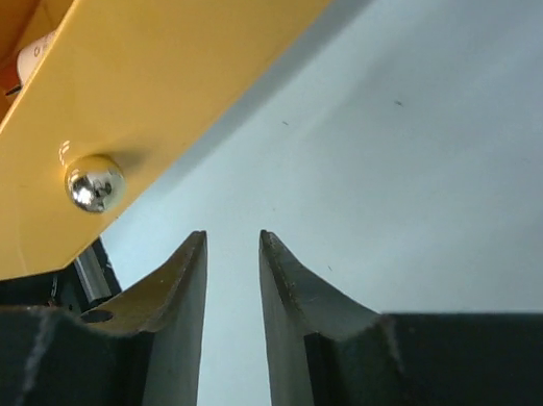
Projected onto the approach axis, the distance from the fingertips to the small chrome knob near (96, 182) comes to 0.021m.
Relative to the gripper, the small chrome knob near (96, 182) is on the left.
